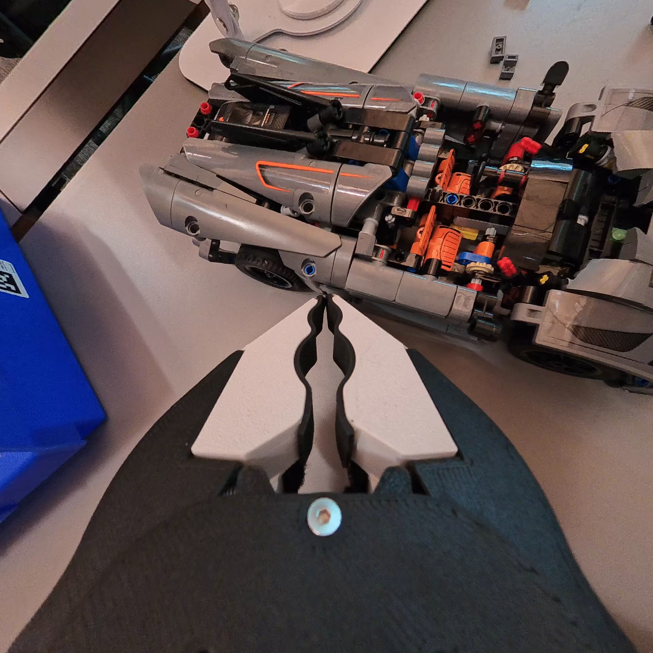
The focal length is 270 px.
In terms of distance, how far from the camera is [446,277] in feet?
0.458

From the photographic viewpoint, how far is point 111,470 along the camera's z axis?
191 millimetres

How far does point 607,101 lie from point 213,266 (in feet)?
0.756

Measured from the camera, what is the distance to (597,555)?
0.133 meters

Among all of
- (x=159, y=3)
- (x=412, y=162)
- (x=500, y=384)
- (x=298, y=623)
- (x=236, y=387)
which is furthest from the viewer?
(x=159, y=3)

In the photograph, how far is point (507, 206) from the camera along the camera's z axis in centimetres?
13.0

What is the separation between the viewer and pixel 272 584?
4.2 centimetres

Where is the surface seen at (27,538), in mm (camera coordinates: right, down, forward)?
(-211, 150, 193)

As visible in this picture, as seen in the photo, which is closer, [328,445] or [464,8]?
[328,445]

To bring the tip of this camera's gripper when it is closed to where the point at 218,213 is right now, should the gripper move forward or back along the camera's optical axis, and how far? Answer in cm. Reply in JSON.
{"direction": "back", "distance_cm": 1.8}

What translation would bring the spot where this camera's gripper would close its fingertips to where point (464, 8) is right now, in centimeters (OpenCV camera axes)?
(10.1, -21.7, 4.9)

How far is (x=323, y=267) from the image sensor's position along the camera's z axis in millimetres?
134

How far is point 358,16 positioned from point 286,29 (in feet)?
0.189

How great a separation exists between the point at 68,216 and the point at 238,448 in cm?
29.9

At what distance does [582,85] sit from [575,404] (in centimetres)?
19.9

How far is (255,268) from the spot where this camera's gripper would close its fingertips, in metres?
0.053

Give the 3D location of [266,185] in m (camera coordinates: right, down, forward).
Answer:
(-0.028, -0.066, 0.129)

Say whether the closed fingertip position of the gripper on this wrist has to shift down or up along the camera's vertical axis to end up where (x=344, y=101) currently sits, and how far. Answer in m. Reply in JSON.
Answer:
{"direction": "up", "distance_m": 0.085}

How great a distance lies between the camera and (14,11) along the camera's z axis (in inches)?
26.04

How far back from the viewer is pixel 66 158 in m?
0.254

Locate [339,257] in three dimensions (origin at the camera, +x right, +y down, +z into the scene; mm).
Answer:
(6, -33, 130)

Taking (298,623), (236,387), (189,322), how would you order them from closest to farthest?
(298,623), (236,387), (189,322)

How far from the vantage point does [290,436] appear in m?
0.068

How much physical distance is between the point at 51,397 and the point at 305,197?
0.647 feet

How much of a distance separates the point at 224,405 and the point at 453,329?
0.121 metres

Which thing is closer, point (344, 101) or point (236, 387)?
point (236, 387)

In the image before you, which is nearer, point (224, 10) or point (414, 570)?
point (414, 570)
